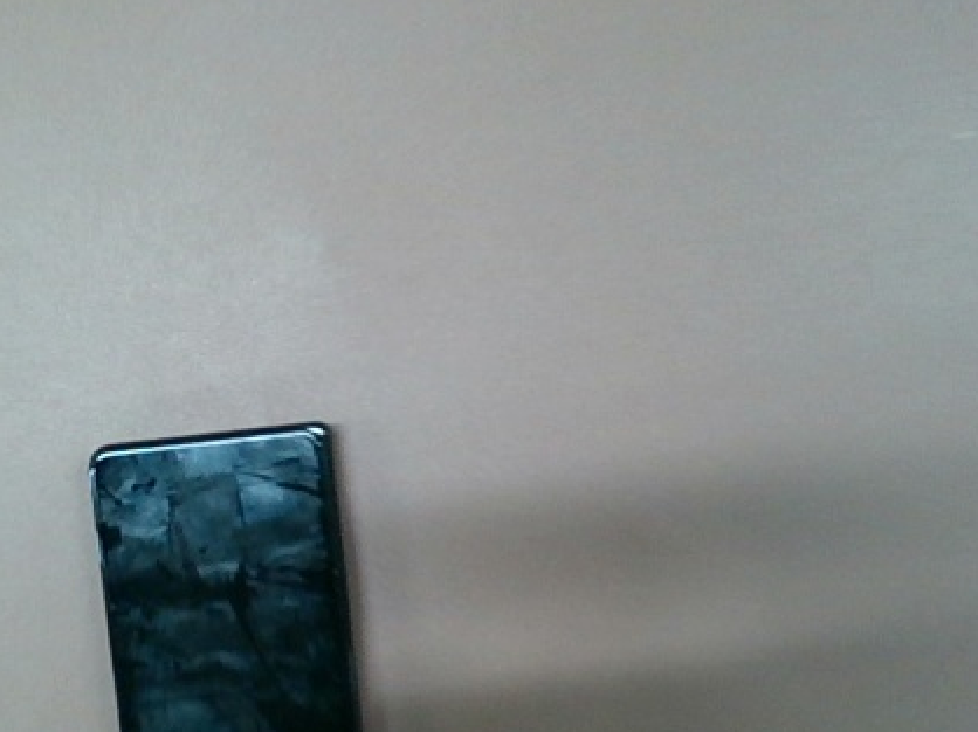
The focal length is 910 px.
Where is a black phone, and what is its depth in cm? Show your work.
Pixel: (221, 548)
Endpoints: (118, 710), (353, 684)
Apparent size = √((353 − 118)² + (710 − 684)²) = 236 px
Actual size ≈ 7.1 cm
Depth = focal length × actual size ÷ apparent size = 910 × 7.1 ÷ 236 = 27.4 cm
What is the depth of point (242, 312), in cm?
27.2
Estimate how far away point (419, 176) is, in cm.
26.5
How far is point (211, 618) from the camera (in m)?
0.268
